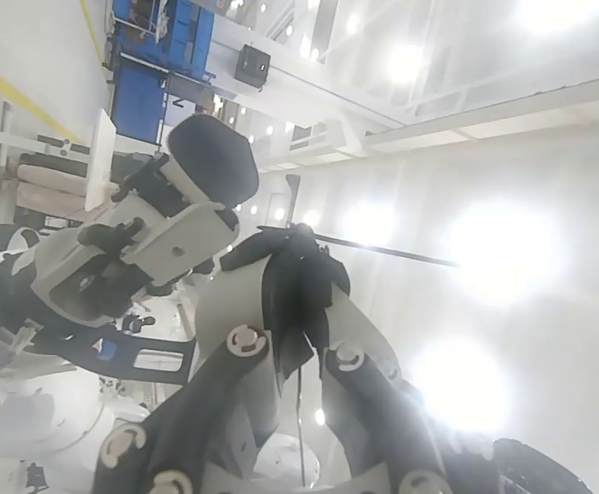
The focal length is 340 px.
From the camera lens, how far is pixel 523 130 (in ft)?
18.54

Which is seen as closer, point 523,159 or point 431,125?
point 523,159

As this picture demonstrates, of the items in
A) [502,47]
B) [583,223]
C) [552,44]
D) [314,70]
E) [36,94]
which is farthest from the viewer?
[314,70]

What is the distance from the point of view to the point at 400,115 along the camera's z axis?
777.7 centimetres

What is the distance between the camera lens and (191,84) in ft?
22.68

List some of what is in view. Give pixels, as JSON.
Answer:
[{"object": "tie", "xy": [411, 255]}]

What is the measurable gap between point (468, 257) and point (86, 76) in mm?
6289

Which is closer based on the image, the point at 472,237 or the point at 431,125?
the point at 472,237

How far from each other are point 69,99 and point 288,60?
4.51 meters

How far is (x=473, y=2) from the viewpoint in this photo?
6327 millimetres

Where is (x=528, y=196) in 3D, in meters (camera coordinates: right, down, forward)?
(3.554, -0.760, 5.307)

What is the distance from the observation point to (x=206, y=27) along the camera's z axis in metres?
6.20

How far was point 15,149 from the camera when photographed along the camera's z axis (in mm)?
2600

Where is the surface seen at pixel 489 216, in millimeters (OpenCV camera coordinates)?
(3200, -489, 5757)

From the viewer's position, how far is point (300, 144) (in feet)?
29.19

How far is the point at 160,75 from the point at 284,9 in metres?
3.22

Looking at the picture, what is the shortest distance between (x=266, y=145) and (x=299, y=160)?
1.05 metres

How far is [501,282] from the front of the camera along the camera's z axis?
5.28 metres
